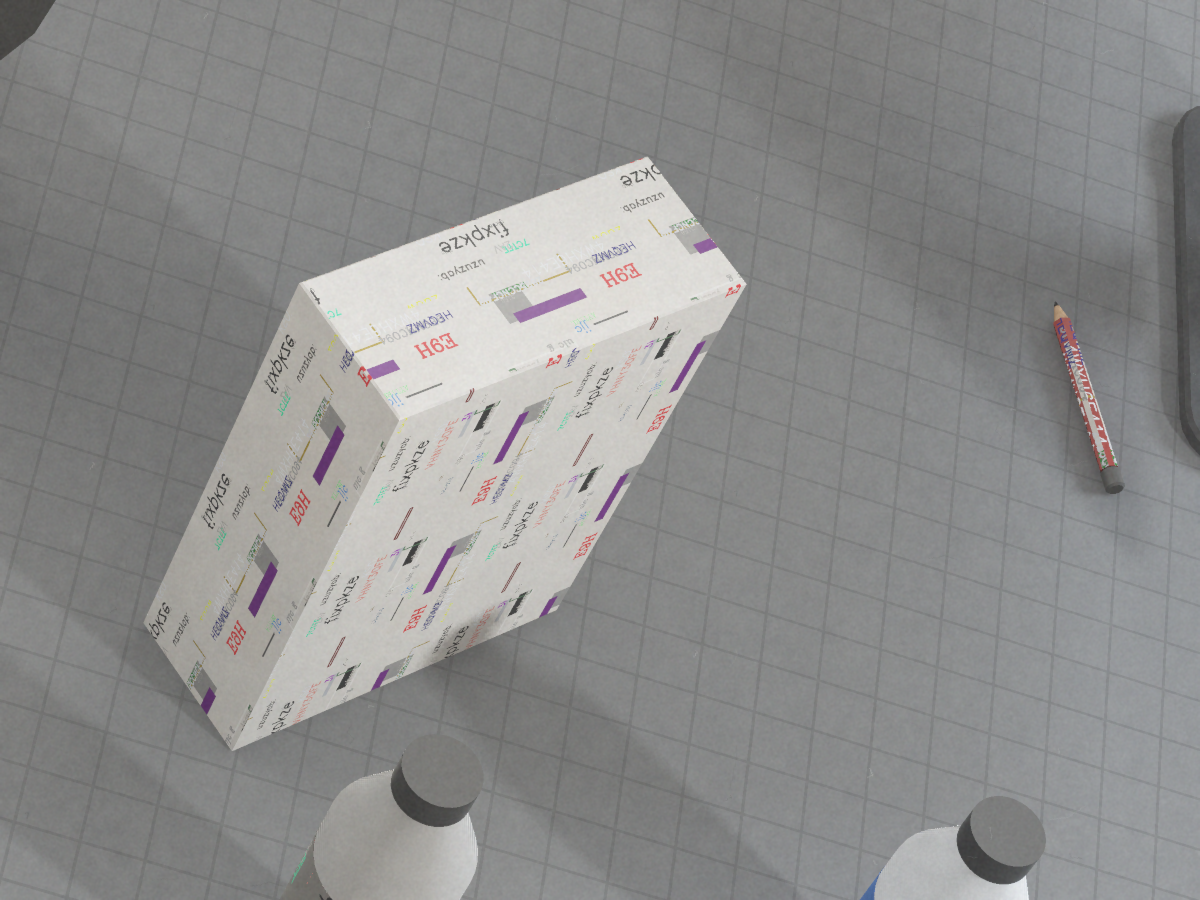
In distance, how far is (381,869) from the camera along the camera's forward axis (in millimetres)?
1556

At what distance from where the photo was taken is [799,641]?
6.032 feet

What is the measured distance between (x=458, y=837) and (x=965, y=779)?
0.333m

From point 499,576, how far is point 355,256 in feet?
0.685

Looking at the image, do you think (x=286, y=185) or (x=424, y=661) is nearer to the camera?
(x=424, y=661)

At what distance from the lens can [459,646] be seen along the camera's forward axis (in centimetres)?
177.0

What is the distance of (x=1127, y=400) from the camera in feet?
6.511

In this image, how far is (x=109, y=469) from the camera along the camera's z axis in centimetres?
177.1

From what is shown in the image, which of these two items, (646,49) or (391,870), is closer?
(391,870)

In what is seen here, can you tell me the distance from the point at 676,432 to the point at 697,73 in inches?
8.28

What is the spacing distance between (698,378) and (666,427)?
3.4 centimetres

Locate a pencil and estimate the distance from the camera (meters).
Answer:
(1087, 402), 1.964 meters

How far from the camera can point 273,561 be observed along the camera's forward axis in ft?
5.387

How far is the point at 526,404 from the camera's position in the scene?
1.606 meters

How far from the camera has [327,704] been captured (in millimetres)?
1732

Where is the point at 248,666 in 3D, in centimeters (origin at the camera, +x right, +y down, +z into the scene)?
(-13.3, 8.2, 168.0)

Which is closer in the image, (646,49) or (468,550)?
(468,550)

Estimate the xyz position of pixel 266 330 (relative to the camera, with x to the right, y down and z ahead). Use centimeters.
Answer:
(-13.8, -5.0, 184.1)
